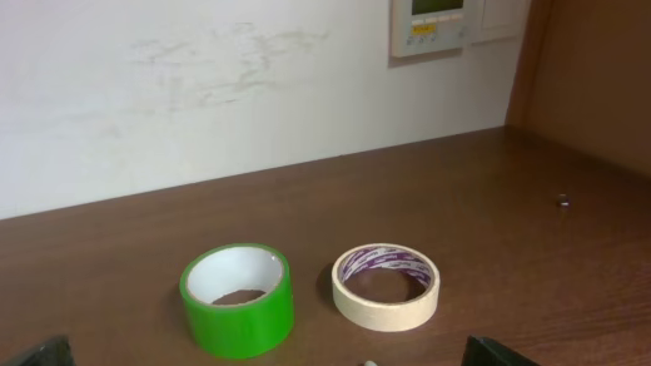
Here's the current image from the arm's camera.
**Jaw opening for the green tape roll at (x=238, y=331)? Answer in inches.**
I'd say 3.2 inches.

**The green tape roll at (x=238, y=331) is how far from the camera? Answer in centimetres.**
Somewhere near 30.6 centimetres.

